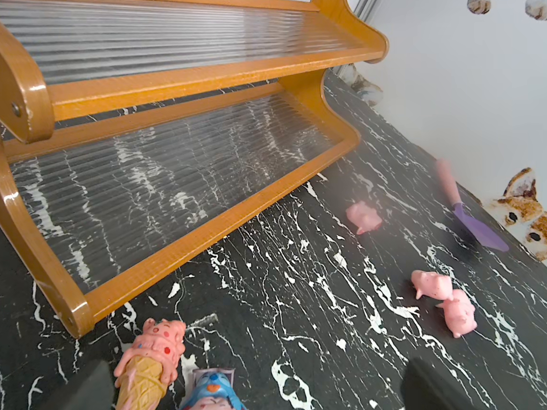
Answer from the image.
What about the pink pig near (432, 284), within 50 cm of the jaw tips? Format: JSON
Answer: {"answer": true}
